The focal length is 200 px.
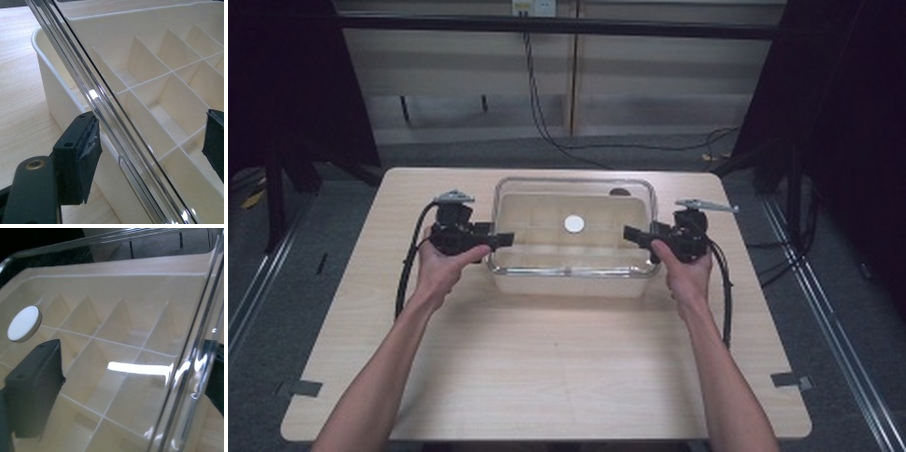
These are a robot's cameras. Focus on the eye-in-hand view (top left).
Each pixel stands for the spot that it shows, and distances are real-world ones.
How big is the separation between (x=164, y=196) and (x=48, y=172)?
0.043 m

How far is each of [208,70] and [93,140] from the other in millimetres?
196

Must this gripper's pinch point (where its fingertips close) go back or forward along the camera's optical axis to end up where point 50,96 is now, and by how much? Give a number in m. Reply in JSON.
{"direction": "forward", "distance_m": 0.060}

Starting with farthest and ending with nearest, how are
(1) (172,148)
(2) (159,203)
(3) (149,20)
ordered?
(3) (149,20) > (1) (172,148) > (2) (159,203)

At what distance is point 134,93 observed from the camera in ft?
0.570

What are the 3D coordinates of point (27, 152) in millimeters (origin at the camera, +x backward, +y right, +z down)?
(-179, -70, 34)

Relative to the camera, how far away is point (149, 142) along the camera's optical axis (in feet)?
0.588

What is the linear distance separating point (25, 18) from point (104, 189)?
255mm

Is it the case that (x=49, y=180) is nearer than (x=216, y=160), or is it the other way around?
(x=49, y=180)

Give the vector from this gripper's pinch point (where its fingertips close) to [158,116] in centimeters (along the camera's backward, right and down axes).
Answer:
(-11.6, 3.1, -0.3)

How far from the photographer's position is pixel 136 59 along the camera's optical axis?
0.779 feet

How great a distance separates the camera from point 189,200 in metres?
0.163

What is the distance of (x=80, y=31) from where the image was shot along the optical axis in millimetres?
184

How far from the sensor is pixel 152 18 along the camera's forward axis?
227mm

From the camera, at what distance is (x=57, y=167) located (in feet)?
0.234

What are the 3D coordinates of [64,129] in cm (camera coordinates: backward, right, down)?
(-18.7, -4.2, 1.6)

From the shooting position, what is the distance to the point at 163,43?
26.4 cm

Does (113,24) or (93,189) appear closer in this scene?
(93,189)

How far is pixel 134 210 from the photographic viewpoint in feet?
0.387

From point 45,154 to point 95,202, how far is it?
0.059m

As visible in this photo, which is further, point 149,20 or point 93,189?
point 149,20

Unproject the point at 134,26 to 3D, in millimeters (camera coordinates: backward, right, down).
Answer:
(-219, 25, -93)

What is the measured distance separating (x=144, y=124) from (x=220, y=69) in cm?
17.1

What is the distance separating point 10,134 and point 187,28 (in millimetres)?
257

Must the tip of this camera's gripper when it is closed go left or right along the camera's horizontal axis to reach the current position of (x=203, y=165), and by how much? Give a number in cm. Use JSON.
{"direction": "right", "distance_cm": 7.3}

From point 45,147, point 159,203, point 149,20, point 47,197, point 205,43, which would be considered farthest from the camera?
point 205,43

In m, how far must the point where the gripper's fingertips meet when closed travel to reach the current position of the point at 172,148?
0.051
